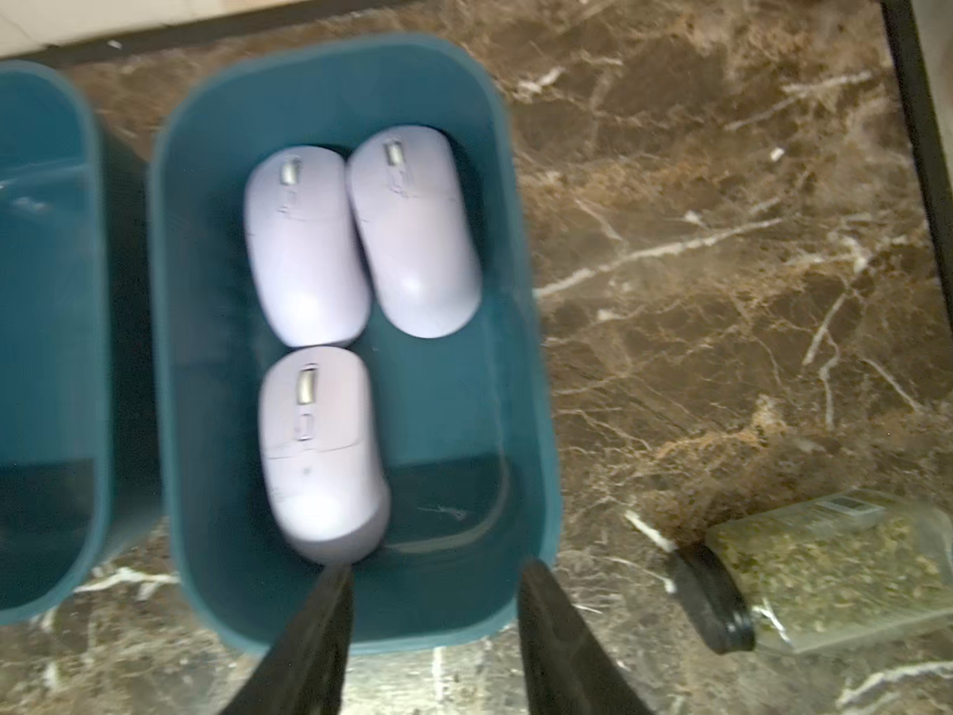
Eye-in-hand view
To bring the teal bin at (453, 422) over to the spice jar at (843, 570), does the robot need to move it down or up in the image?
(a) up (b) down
(b)
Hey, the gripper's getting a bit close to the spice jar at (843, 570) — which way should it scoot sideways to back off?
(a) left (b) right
(a)
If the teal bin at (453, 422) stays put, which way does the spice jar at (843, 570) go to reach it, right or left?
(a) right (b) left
(b)
